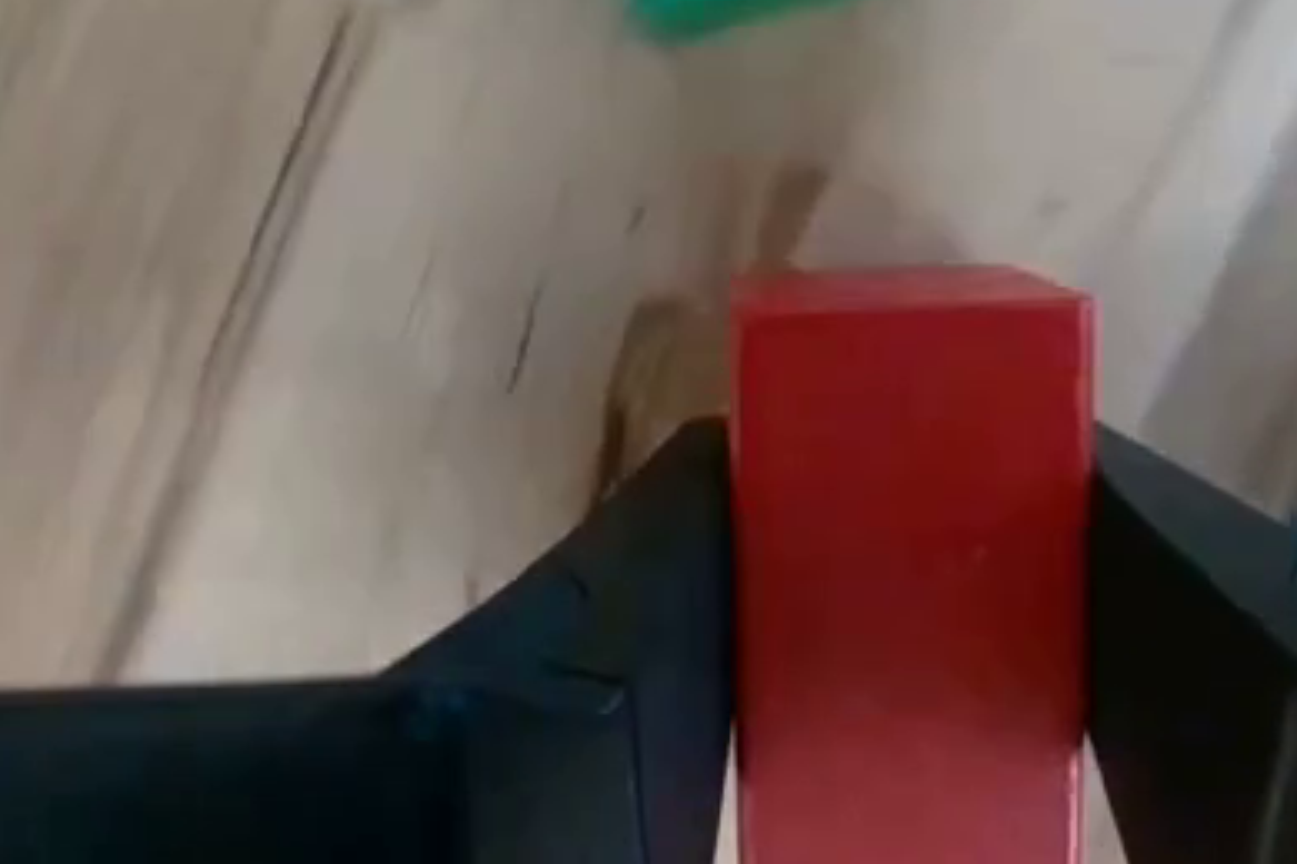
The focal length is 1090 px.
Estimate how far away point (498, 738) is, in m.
0.042
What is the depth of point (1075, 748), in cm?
8.9
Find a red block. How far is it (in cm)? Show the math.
Position in the image: (911, 395)
Opposite edges: (738, 570), (1081, 570)
Span in pixels = 1081 - 738 = 343 px
True span ~ 2.8 cm
Distance = focal length * true span / span in pixels = 1090 * 2.8 / 343 = 8.9 cm
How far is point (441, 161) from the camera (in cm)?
11.4
